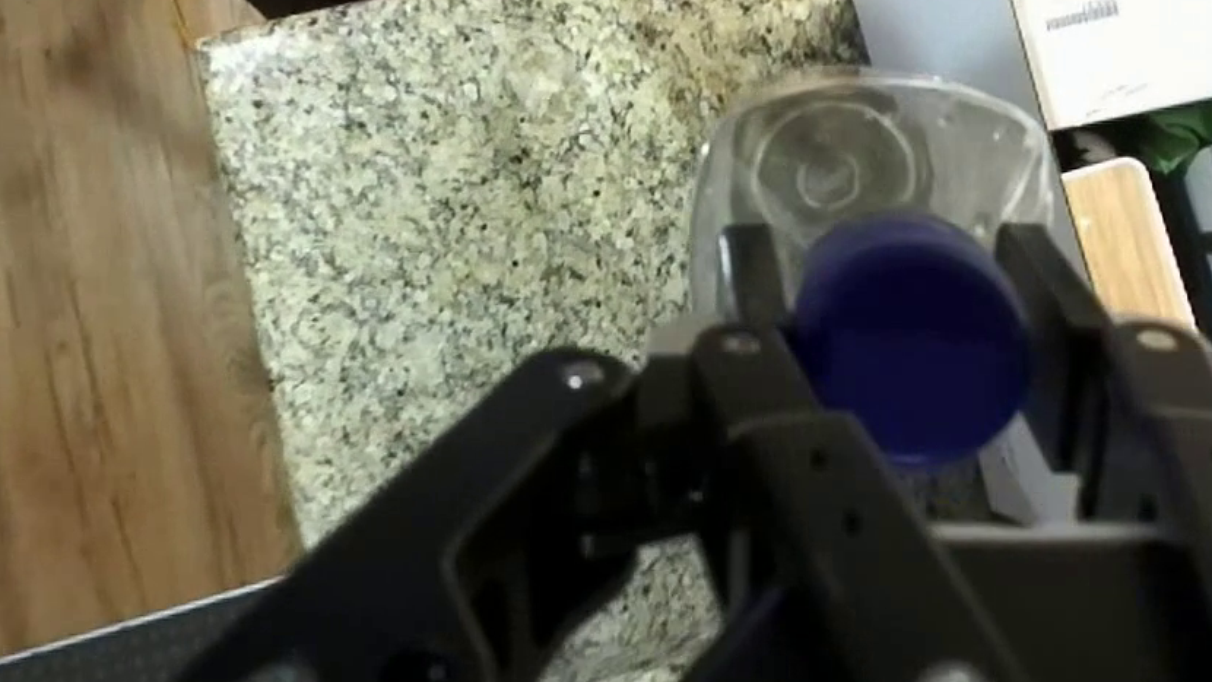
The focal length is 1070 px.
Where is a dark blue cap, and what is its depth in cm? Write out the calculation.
Pixel: (909, 336)
Opposite edges: (853, 223), (972, 454)
Span in the image = √((972 − 853)² + (454 − 223)²) = 260 px
Physical span ≈ 3.6 cm
Depth = focal length × physical span ÷ span in the image = 1070 × 3.6 ÷ 260 = 14.8 cm
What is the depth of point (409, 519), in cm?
9.6
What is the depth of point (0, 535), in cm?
143.9
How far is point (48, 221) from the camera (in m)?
1.50
